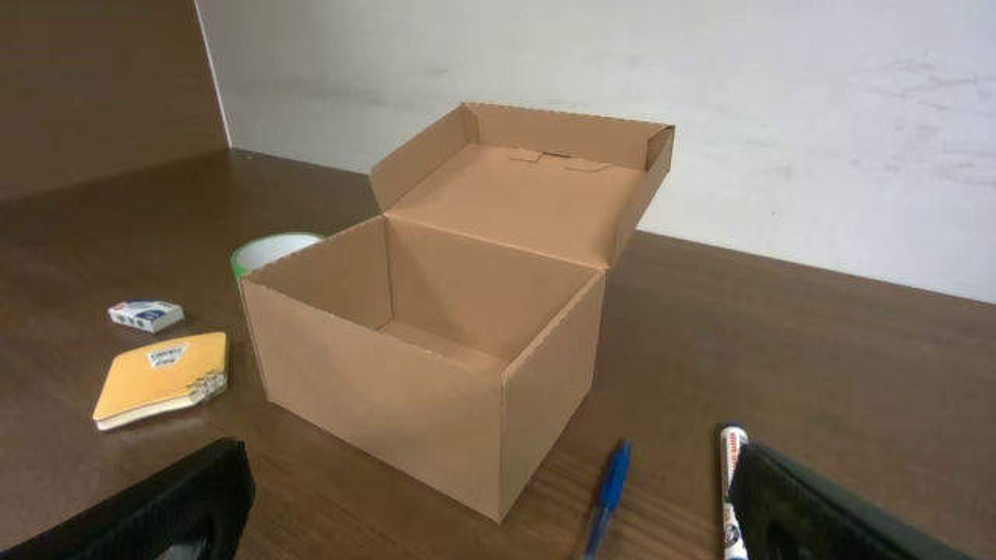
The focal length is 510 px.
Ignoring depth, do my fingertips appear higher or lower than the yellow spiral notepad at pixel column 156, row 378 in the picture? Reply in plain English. The fingertips are lower in the picture.
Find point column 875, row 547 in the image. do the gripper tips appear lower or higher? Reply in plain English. In the image, the gripper tips appear higher than point column 875, row 547.
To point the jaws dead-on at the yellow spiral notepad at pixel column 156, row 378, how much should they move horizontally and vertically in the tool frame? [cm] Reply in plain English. To center the yellow spiral notepad at pixel column 156, row 378 on the tool axis, the gripper moves 24.4 cm to the left and 14.4 cm down.
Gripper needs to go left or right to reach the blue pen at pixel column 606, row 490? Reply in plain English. The side of the gripper that the blue pen at pixel column 606, row 490 is on is the right.
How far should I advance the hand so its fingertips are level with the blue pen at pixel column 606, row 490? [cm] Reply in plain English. The approach depth from the fingertips to the blue pen at pixel column 606, row 490 is about 14.1 cm.
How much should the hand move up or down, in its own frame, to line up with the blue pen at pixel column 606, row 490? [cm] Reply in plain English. In the wrist camera image, the vertical offset of the blue pen at pixel column 606, row 490 from the gripper's pointing line is 16.0 cm down.
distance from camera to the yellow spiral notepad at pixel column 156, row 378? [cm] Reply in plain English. Looking through the camera, the yellow spiral notepad at pixel column 156, row 378 is about 36.1 cm away.
